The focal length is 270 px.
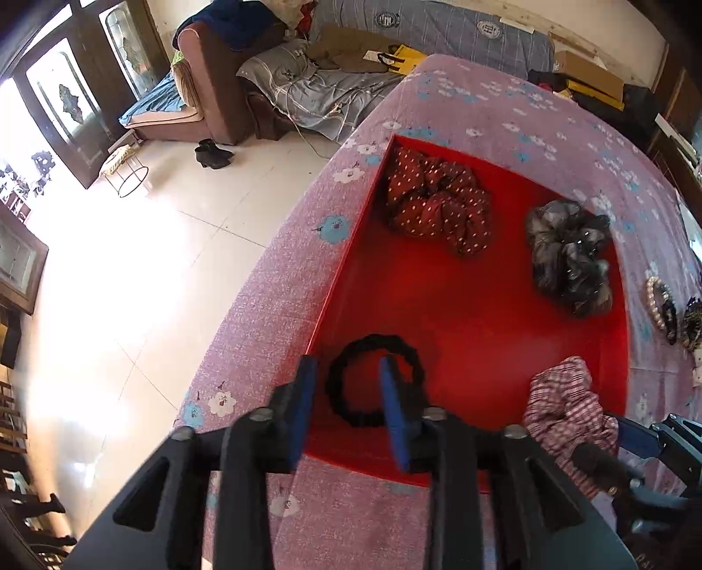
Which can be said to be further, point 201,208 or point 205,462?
point 201,208

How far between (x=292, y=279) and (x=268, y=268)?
24 millimetres

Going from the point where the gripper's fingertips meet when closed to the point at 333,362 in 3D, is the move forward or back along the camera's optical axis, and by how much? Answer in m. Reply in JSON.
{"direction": "forward", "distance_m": 0.024}

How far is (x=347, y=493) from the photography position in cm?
13.0

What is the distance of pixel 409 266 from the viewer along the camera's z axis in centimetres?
18.2

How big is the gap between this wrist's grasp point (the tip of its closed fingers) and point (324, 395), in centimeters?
3.4

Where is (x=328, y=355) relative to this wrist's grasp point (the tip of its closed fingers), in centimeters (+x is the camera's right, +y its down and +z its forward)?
(-1.2, 0.2, 2.6)

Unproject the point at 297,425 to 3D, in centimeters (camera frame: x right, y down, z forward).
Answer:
(-1.7, 4.3, 7.8)

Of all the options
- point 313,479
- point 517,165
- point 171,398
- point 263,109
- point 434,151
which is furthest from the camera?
point 263,109

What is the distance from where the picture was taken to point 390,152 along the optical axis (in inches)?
7.53

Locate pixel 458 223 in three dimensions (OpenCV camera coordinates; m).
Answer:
(0.076, -0.048, 0.173)

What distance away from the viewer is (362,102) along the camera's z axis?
0.988 metres

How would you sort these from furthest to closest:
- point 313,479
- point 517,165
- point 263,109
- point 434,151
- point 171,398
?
point 263,109
point 171,398
point 517,165
point 434,151
point 313,479

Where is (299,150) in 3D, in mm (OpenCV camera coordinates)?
(-296, -838, 1415)

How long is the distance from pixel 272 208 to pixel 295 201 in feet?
0.394

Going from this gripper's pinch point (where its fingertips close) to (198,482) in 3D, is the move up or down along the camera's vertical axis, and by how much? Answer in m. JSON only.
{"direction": "down", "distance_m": 0.022}

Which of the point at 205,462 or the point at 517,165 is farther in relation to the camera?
the point at 517,165

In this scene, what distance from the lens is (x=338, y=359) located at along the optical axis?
0.155 metres

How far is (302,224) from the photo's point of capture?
8.21 inches

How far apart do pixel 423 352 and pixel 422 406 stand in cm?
8.0

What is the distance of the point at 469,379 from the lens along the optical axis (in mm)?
152

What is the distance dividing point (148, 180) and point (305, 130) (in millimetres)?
1305

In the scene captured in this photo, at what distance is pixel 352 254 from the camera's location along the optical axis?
165 millimetres

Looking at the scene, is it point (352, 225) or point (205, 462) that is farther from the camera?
point (352, 225)

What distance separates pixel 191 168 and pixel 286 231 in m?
1.814

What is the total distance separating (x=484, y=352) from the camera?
15.8 cm

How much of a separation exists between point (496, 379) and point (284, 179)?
55.27 inches
